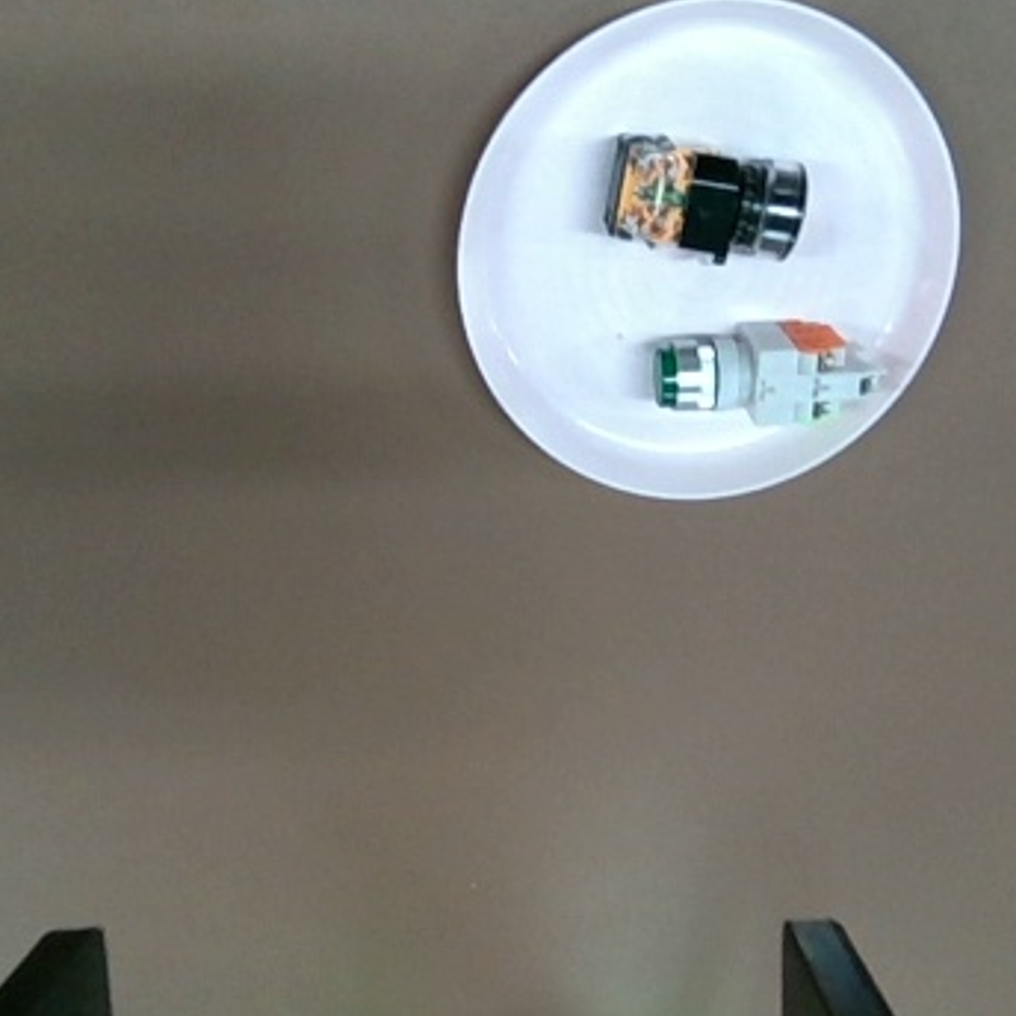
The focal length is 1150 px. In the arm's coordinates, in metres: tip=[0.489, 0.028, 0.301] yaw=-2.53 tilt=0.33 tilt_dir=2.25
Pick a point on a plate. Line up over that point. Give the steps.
Plate: at (745, 75)
Where the gripper would land: (462, 339)
Offset right in the picture ~ 0.102 m
Offset up in the picture ~ 0.095 m
Picture right, in the arm's axes = (cos(yaw), sin(yaw)) = (cos(-2.53), sin(-2.53)) = (-0.819, -0.574)
Picture up, in the arm's axes = (-sin(yaw), cos(yaw)) = (0.574, -0.819)
Move = offset right * picture right + offset up * picture up = 0.102 * (-0.819, -0.574) + 0.095 * (0.574, -0.819) = (-0.029, -0.136) m
Goal = tip + move = (0.489, 0.028) + (-0.029, -0.136) = (0.460, -0.108) m
Length of the move = sqrt((-0.029)**2 + (-0.136)**2) = 0.139 m
Lined up before the move (within 0.02 m)? 0.139 >= 0.02, so no
